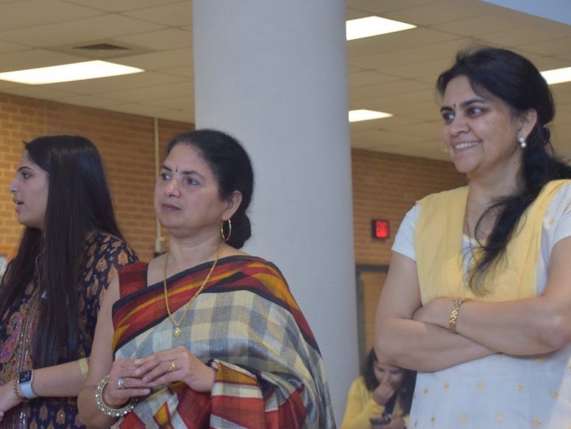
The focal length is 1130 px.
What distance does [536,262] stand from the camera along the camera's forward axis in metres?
2.56

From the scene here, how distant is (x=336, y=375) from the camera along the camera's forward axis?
5.71 m

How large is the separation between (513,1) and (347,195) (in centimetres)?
270

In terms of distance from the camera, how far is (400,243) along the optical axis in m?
2.80

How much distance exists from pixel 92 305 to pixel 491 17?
530 centimetres

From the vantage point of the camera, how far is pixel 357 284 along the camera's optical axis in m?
13.5

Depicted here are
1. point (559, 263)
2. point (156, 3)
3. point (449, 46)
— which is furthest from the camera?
point (449, 46)

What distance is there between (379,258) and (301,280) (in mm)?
8531

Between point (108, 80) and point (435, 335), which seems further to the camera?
point (108, 80)

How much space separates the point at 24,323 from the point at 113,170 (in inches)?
296

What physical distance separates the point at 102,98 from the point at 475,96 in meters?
8.00

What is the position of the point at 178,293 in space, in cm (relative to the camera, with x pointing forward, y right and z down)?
(283, -27, 20)

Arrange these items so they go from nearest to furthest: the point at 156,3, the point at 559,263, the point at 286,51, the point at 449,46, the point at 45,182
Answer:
the point at 559,263 < the point at 45,182 < the point at 286,51 < the point at 156,3 < the point at 449,46

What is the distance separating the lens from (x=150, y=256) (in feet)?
36.5

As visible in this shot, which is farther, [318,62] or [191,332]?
[318,62]

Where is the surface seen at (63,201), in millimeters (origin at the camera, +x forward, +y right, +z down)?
(3450, -676, -39)

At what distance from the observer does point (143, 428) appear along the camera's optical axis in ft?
9.03

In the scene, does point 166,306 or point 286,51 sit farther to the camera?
point 286,51

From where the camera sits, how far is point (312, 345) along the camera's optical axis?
9.54 ft

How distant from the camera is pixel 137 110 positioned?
1092 centimetres

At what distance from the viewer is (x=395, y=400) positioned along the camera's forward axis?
6.34 m

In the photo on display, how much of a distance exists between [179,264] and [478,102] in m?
0.86

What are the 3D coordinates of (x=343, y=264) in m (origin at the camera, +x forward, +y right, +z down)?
(5.69, 0.29, 0.25)
